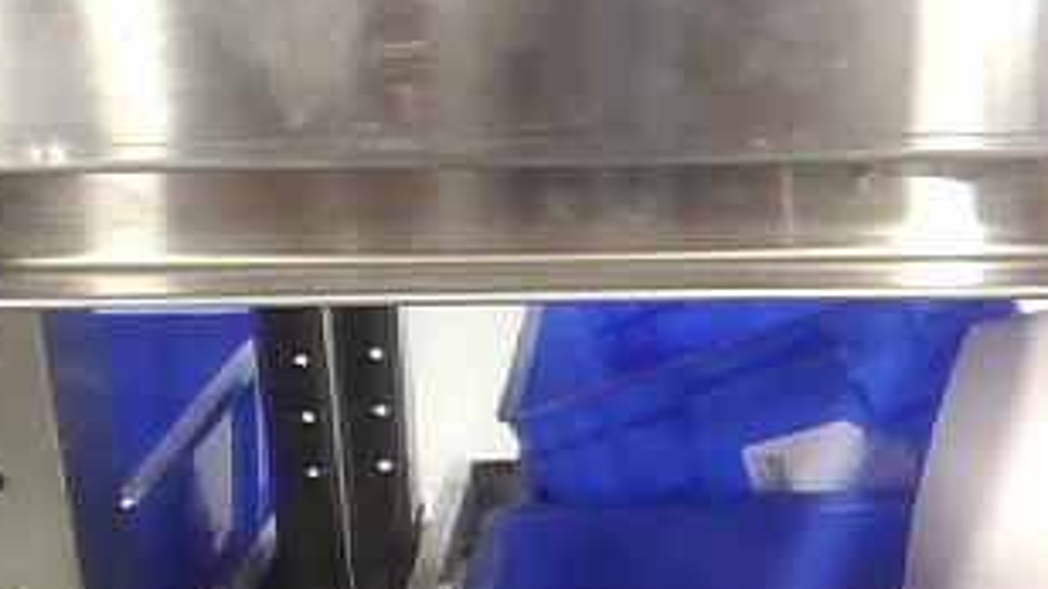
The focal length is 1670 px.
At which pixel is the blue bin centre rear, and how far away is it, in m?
(644, 396), 1.001 m
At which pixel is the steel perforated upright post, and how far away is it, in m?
(11, 563), 0.553 m
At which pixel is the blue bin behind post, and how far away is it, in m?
(178, 502), 1.111 m
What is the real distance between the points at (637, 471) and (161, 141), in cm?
67.7
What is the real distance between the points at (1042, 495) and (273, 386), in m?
0.625
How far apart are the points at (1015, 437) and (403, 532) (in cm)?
57.5
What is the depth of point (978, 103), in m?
0.350
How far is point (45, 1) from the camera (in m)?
0.348
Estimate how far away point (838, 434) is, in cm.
100.1
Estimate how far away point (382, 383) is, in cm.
129.4
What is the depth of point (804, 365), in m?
0.976
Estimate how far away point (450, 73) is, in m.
0.351
